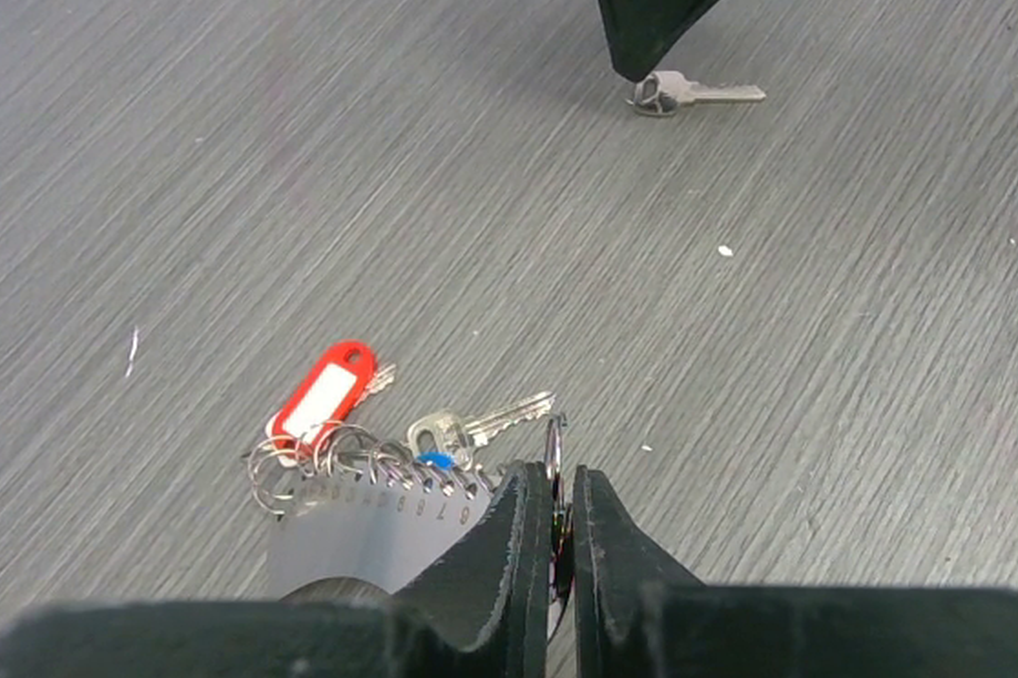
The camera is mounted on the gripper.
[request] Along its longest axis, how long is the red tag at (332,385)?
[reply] 4.7 cm end to end.
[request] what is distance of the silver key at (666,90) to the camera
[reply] 29.4 cm.
